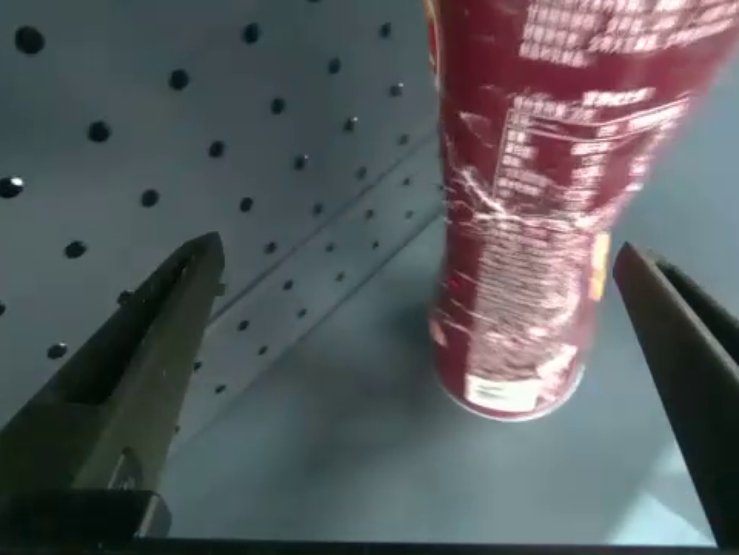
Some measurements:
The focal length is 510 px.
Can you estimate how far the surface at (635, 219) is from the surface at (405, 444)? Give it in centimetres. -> 17.7
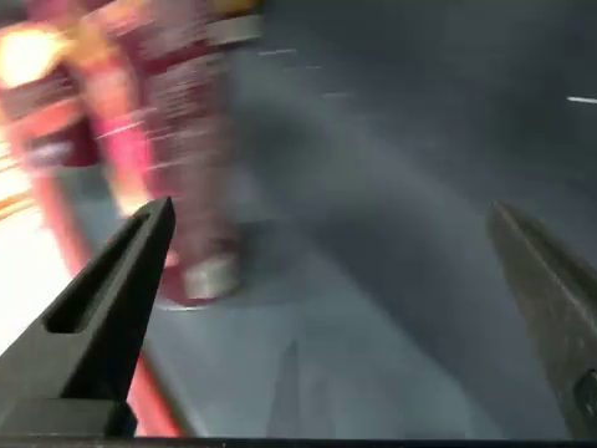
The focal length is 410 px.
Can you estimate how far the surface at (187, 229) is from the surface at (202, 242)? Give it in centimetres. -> 1.6
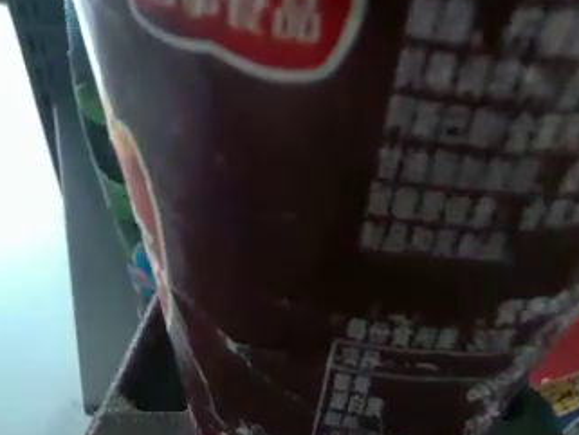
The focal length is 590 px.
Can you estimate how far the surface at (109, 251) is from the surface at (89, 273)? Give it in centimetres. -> 1.9
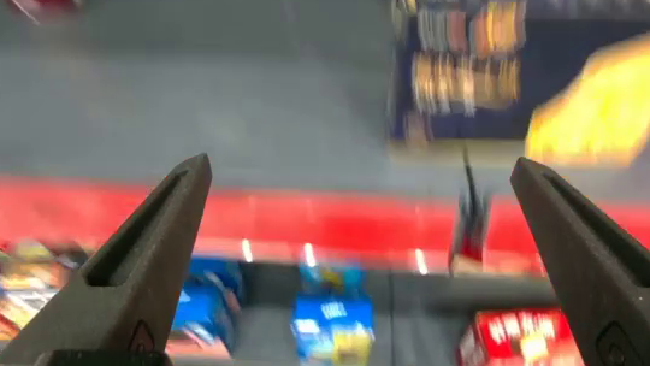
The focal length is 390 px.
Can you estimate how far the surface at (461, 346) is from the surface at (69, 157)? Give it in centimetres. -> 50.1
